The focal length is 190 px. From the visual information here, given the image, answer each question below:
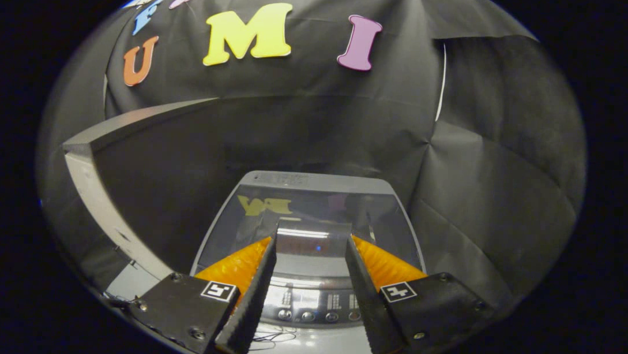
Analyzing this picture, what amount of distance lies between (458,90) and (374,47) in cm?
28.3

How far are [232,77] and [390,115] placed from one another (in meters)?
0.442

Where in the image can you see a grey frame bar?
(92,200)

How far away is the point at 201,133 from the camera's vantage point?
470 mm

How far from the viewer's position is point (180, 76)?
0.355m

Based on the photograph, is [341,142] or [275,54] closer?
[275,54]

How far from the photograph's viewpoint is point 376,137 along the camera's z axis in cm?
48.4

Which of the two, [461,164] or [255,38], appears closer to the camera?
[255,38]

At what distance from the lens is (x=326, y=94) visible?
0.430m

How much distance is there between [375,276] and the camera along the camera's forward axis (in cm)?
8.6

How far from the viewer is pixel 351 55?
365 mm

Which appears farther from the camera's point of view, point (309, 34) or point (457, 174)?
point (457, 174)

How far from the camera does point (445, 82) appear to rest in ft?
1.192

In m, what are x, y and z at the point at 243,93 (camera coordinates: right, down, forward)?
(-0.187, -0.248, 0.415)

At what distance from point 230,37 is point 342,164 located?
0.526 metres

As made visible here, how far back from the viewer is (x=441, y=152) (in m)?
0.441

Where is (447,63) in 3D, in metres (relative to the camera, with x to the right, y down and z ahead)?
(0.395, -0.375, 0.328)

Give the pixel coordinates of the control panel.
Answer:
[313,306]

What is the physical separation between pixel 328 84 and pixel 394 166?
32.3 centimetres
